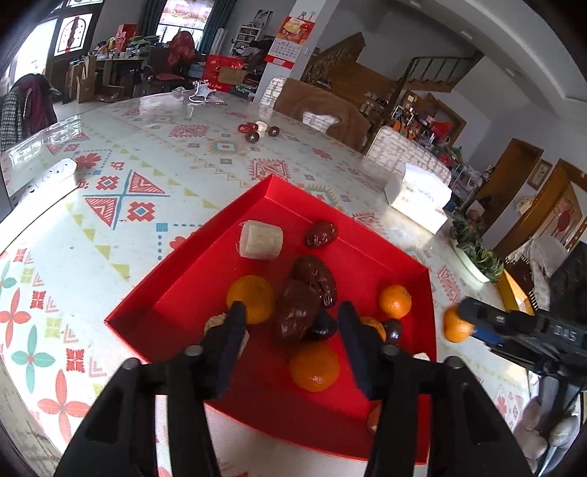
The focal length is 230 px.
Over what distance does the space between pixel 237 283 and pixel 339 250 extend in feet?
0.48

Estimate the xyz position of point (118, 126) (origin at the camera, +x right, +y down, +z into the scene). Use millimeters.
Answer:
(-336, -235, 290)

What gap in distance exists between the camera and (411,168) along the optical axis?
0.41 metres

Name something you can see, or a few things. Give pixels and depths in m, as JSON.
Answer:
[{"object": "pale cut chunk", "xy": [261, 240], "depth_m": 0.183}, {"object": "red tray", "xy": [176, 290], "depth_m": 0.153}, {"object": "dark red jujube", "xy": [295, 316], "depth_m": 0.144}]

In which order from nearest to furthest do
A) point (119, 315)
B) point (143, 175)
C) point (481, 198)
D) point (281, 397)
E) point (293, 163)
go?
point (119, 315) < point (281, 397) < point (143, 175) < point (293, 163) < point (481, 198)

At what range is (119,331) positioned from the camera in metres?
0.10

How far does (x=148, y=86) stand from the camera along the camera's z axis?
199.7 centimetres

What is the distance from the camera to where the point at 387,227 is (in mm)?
364

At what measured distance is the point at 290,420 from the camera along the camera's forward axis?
0.12m

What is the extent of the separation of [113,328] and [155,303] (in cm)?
5.1

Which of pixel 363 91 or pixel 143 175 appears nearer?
pixel 143 175

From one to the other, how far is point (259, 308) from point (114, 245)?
0.470 feet

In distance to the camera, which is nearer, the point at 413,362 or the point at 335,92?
the point at 413,362

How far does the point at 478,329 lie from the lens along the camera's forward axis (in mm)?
137

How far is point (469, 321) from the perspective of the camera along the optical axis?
0.12 meters

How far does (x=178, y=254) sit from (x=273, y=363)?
102mm

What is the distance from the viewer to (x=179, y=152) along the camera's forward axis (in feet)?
0.95

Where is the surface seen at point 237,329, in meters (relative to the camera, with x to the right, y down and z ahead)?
(-0.025, 0.037, 0.095)
